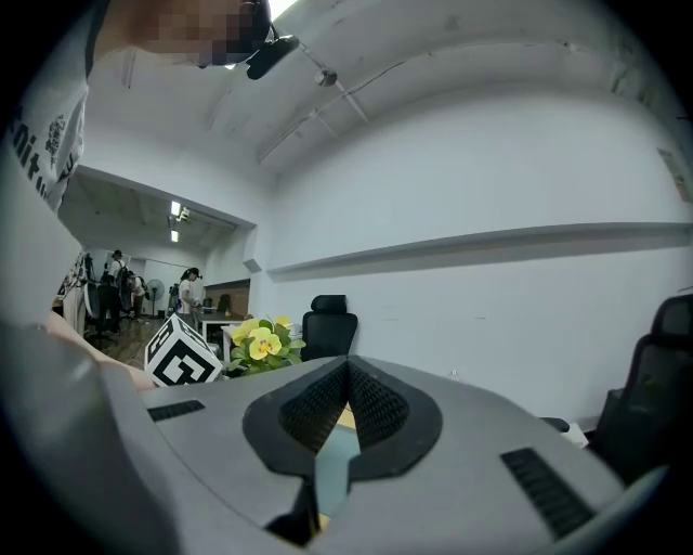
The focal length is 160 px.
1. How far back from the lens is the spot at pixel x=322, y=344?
Estimated at 1.33m.
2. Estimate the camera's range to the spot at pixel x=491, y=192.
I'd estimate 0.77m.
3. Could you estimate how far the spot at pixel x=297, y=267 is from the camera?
Looks like 1.84m.
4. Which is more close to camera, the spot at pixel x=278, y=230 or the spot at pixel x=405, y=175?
The spot at pixel x=405, y=175 is in front.
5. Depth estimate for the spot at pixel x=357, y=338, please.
Approximately 1.34m.
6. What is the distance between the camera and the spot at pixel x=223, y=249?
Somewhere near 4.10m.
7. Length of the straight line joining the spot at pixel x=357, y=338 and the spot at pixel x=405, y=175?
roughly 1.40m
